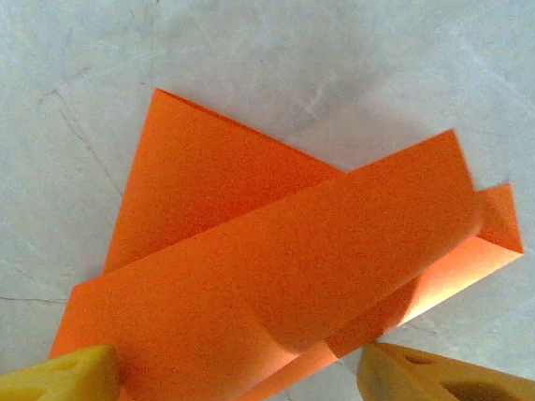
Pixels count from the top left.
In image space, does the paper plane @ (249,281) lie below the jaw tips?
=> no
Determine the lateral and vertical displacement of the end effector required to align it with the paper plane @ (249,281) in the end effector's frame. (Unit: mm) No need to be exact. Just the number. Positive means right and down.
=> 1, -28
